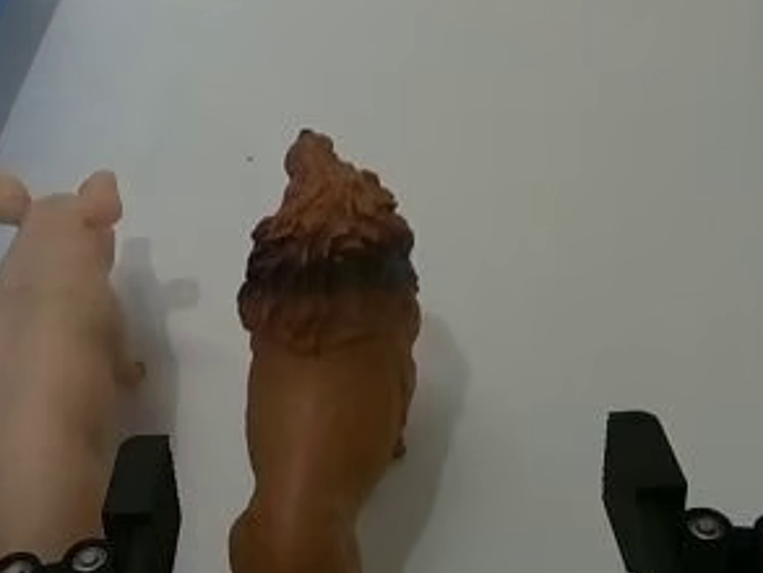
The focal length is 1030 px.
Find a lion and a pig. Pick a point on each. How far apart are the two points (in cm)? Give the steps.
Lion: at (326, 381), depth ≈ 17.7 cm
Pig: at (42, 381), depth ≈ 18.5 cm
Offset in the image plane ≈ 5.2 cm
Depth offset = 18.5 - 17.7 = 0.8 cm
Distance = √(offset in the image plane² + depth offset²) = √(5.2² + 0.8²) = 5.3 cm
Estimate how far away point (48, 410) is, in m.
0.183
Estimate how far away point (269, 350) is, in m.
0.181
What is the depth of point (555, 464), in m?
0.223
